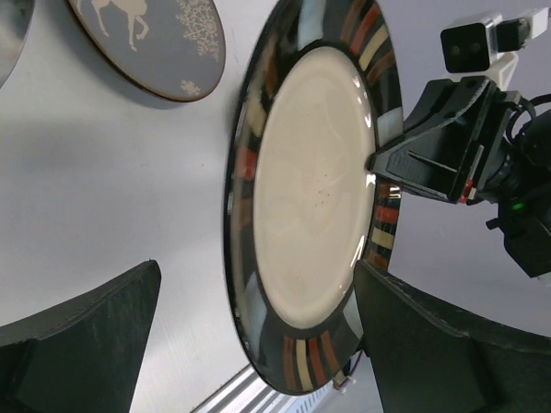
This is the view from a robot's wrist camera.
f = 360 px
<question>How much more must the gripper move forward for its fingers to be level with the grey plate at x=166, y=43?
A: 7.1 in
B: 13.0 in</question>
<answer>B: 13.0 in</answer>
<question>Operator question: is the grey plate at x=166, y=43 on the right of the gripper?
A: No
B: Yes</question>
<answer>A: No</answer>
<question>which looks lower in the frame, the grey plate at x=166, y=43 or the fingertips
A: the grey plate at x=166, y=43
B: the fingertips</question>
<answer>B: the fingertips</answer>
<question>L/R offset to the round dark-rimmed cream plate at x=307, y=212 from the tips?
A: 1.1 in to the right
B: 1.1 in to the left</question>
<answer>A: 1.1 in to the right</answer>
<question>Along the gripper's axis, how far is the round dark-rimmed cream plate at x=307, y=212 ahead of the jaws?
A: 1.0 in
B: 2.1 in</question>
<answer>B: 2.1 in</answer>
